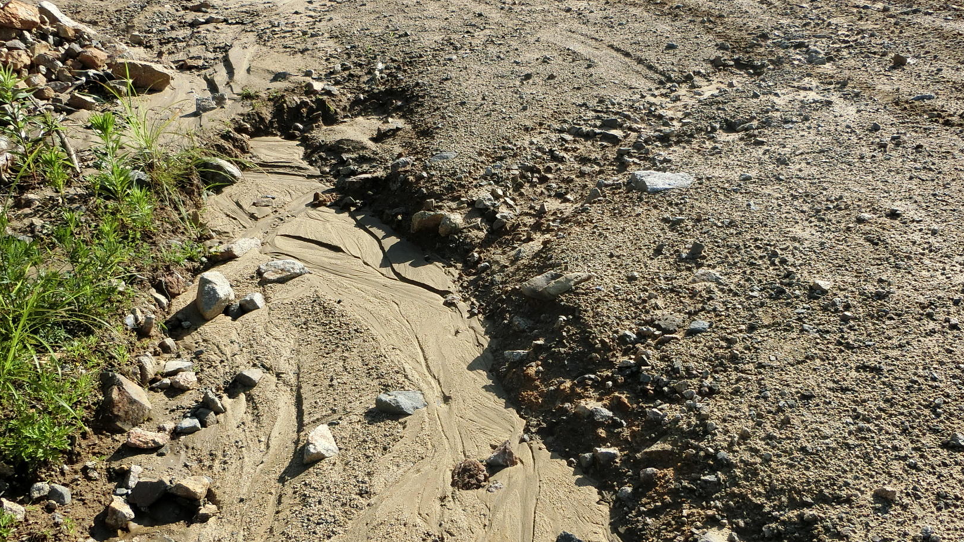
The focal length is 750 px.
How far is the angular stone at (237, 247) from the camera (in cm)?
460.9
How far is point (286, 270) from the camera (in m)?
4.445
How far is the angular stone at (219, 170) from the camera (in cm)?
512.9
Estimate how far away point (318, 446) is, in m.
3.320
